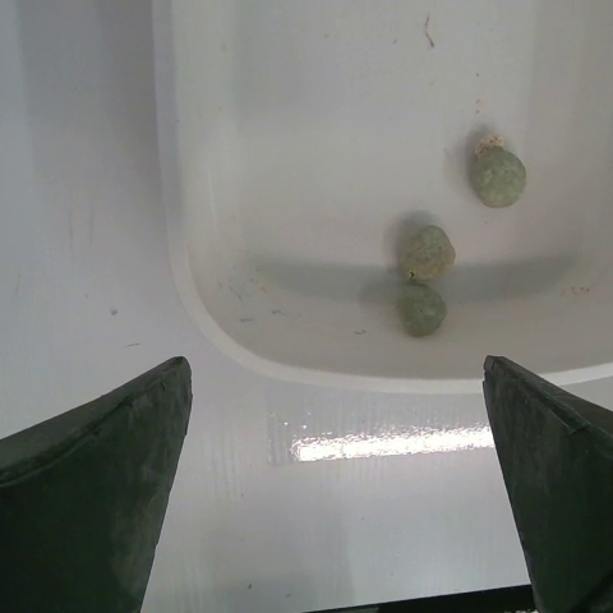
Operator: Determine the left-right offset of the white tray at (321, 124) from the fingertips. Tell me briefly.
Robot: Roughly 0.4 inches to the left for the white tray.
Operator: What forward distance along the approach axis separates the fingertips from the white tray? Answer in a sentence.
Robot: The white tray is 7.2 inches ahead.
